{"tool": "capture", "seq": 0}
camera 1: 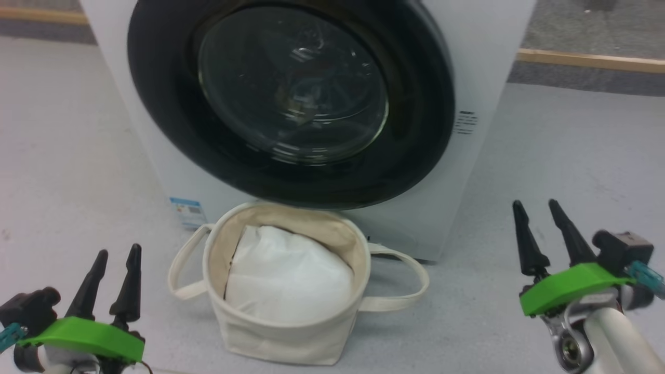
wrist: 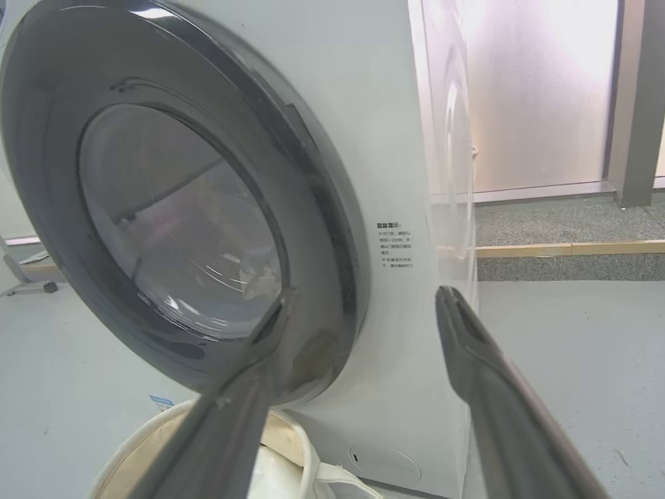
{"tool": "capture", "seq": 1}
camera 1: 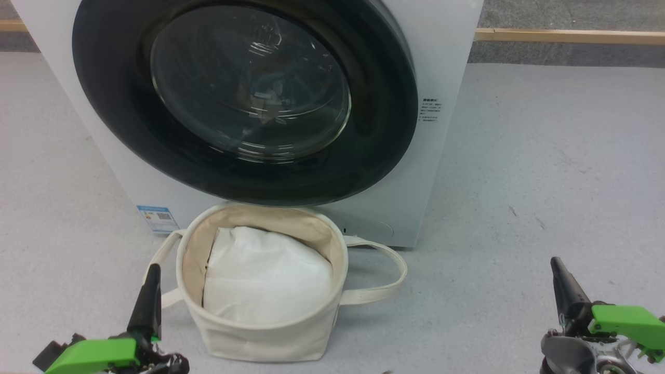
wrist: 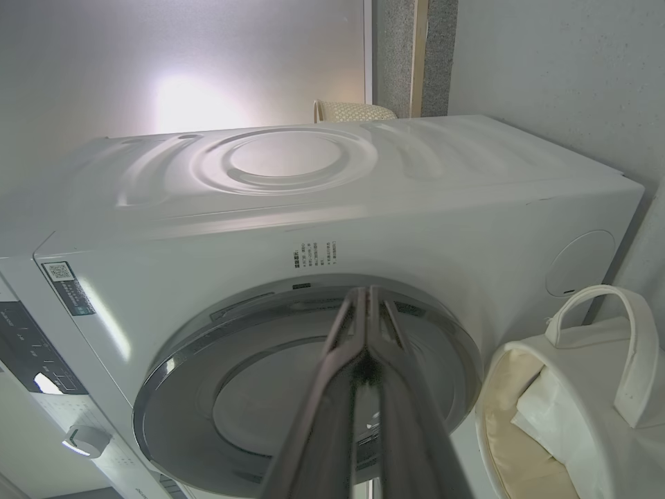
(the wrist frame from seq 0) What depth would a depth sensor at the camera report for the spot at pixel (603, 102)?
Its depth is about 0.928 m.

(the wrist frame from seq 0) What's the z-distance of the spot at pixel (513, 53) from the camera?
Roughly 0.963 m from the viewpoint.

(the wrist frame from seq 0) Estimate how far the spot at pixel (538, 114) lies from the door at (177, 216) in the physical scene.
~1.076 m

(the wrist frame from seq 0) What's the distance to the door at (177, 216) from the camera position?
That's 0.503 m.

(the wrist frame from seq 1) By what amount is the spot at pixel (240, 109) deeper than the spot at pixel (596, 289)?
By about 0.877 m.

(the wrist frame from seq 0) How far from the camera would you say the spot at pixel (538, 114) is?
It's about 1.012 m away.

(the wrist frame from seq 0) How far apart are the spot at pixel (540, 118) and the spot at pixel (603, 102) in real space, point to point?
Around 0.180 m, point to point.

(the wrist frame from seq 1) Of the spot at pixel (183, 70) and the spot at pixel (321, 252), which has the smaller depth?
Closer: the spot at pixel (321, 252)

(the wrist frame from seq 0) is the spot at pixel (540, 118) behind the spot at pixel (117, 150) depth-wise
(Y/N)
Y.

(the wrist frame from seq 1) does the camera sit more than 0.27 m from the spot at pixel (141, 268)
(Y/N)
Y.

